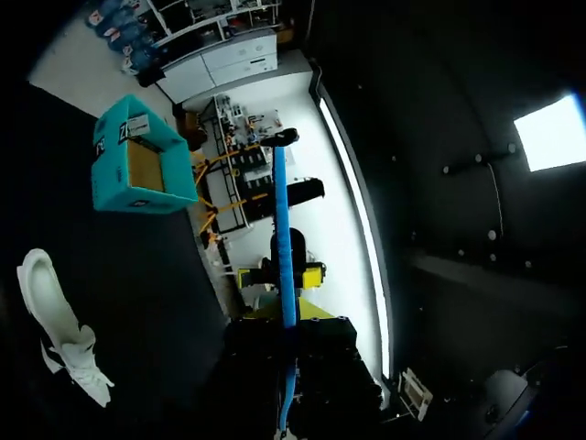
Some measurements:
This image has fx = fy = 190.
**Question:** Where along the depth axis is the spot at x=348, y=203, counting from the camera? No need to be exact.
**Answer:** Approximately 3.4 metres

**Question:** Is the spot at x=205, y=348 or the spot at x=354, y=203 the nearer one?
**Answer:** The spot at x=205, y=348

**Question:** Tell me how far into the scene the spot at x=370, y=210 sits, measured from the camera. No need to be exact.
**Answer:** Approximately 3.0 metres

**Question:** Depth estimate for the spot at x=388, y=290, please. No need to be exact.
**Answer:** Approximately 3.0 metres

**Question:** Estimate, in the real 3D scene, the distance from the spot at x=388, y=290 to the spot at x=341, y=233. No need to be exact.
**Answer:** Approximately 1.3 metres

